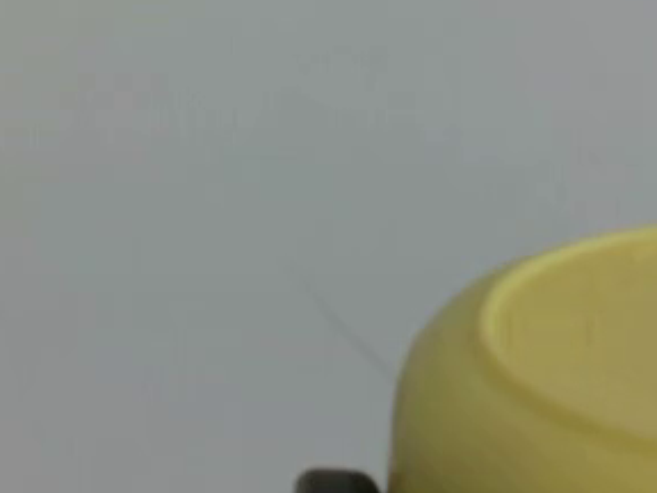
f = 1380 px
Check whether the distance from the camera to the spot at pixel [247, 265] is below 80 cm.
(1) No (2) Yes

(2) Yes

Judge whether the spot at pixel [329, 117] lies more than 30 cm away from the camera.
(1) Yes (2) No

(1) Yes

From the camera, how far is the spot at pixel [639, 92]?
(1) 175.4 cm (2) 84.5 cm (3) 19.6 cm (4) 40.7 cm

(4) 40.7 cm

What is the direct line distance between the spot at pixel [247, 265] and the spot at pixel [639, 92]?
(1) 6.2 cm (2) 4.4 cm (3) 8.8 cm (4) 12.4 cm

(4) 12.4 cm

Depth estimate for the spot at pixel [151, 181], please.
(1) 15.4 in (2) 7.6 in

(1) 15.4 in

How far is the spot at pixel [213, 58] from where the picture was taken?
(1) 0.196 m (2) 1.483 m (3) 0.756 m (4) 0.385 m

(4) 0.385 m

